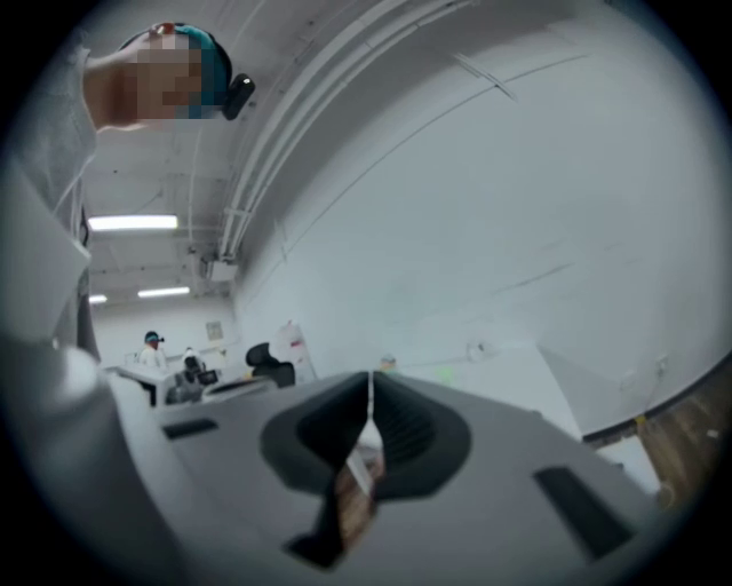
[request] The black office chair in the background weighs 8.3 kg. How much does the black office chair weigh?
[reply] The black office chair weighs 8.3 kg.
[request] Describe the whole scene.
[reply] This is a wide, fisheye view of a white-walled room with exposed pipes and bright lights on the ceiling. A grey gripper with dark jaws fills the foreground, and a person wearing headgear with their face blurred leans in at the upper left. Farther back there are other people, desks and a black office chair.
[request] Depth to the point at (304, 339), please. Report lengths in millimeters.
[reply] 1600
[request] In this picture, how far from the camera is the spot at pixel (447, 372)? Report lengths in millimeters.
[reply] 782
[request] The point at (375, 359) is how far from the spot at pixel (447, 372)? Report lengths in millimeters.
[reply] 469
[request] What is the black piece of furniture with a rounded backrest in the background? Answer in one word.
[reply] Chair
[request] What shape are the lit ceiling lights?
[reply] They are long, thin rectangles.
